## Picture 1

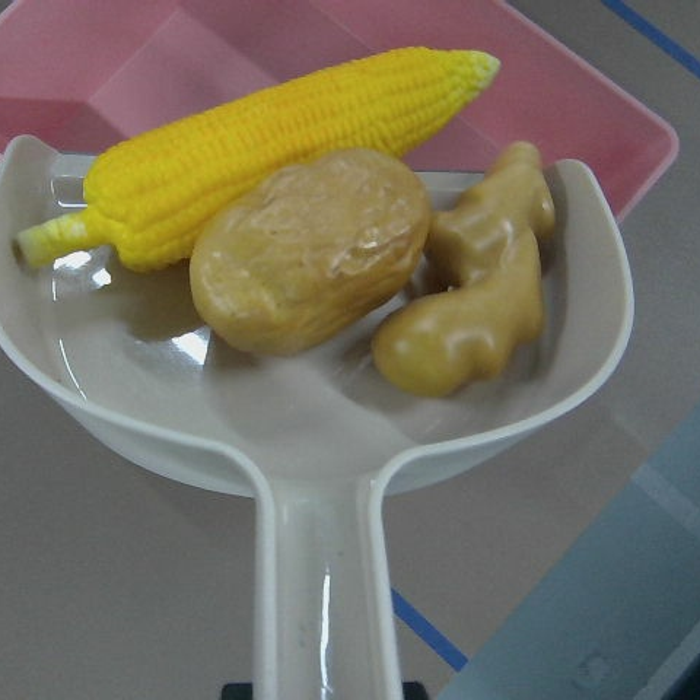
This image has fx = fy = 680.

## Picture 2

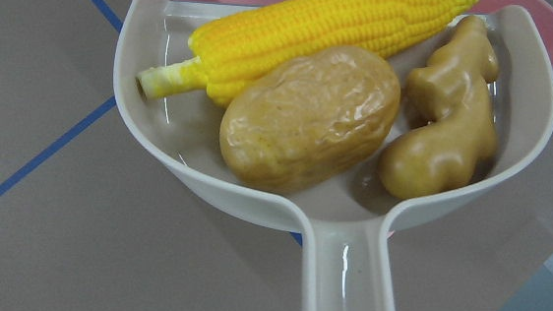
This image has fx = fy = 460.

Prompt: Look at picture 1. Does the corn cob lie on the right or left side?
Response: left

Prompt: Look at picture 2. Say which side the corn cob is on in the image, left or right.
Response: right

